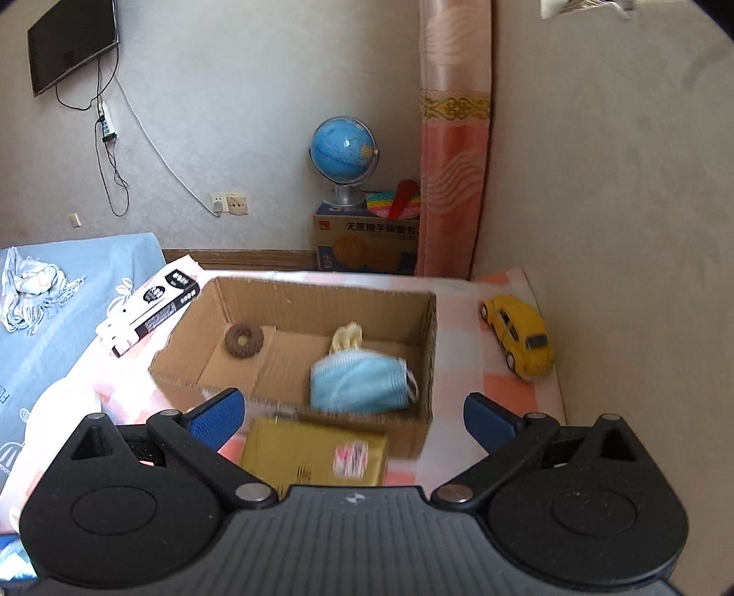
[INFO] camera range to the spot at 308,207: 125 centimeters
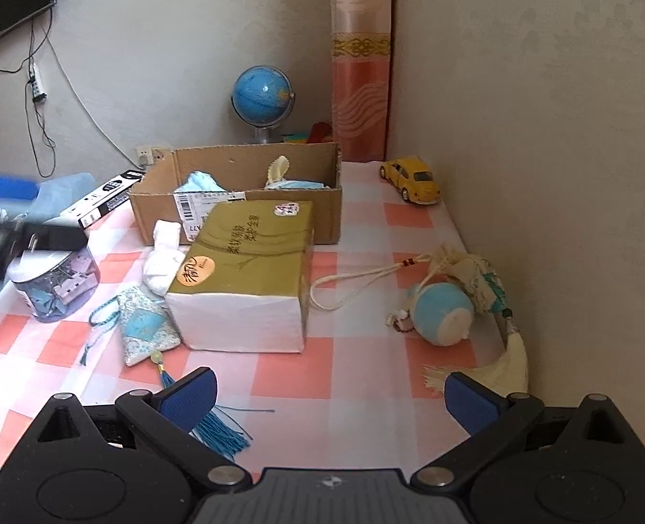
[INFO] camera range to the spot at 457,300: 24 centimeters
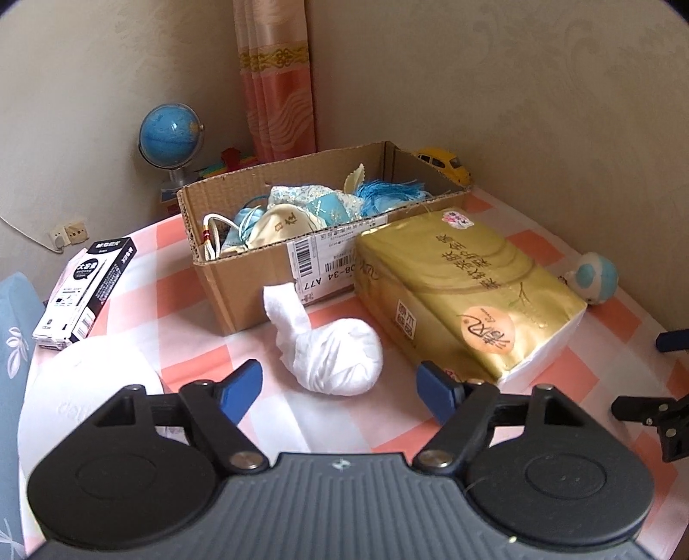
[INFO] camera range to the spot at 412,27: 37 centimeters
